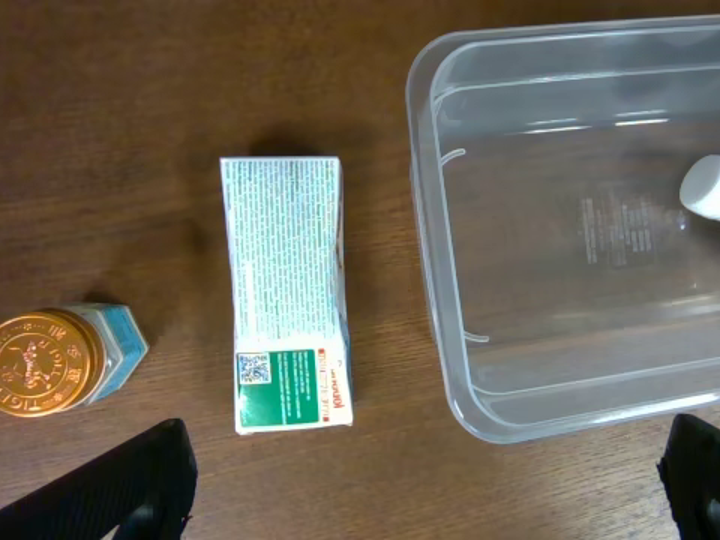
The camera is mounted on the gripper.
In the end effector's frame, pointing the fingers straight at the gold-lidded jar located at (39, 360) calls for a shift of 14.3 cm to the left and 3.4 cm down.
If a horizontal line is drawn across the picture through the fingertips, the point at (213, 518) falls below it.
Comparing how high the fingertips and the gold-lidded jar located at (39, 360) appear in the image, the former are lower.
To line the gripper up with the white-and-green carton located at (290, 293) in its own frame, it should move 6.1 cm to the left and 2.8 cm down.
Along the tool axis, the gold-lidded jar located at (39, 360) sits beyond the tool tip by 7.2 cm.
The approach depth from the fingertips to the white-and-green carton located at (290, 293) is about 11.3 cm.
